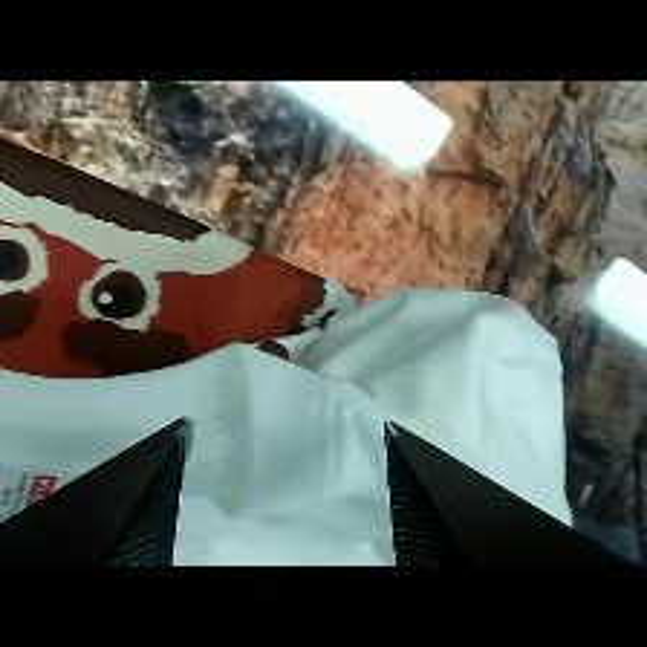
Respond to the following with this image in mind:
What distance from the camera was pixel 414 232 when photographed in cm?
29.0

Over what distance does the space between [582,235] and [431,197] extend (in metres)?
0.083

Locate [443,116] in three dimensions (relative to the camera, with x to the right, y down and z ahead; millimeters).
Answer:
(69, -103, 283)

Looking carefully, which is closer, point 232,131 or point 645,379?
point 232,131

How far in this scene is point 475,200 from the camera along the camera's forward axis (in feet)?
0.969

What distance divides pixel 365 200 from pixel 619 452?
203 millimetres

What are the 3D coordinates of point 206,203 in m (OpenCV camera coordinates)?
(-0.029, -0.060, 0.257)

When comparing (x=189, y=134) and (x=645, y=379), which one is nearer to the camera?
(x=189, y=134)

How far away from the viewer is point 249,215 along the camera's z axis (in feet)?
0.866

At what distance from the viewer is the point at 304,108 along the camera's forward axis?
263 mm

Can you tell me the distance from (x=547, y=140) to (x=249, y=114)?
5.45 inches

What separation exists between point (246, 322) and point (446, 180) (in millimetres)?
108

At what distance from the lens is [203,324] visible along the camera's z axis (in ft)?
0.864

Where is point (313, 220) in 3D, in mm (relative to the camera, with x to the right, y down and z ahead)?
(13, -56, 273)

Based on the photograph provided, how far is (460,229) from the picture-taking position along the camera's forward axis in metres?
0.296

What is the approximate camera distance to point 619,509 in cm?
36.5

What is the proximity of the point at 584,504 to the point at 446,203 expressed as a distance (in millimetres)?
183

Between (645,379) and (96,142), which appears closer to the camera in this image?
(96,142)

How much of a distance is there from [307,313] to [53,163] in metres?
0.112

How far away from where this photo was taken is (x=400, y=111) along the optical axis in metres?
0.277

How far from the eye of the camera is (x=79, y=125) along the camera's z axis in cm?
23.7
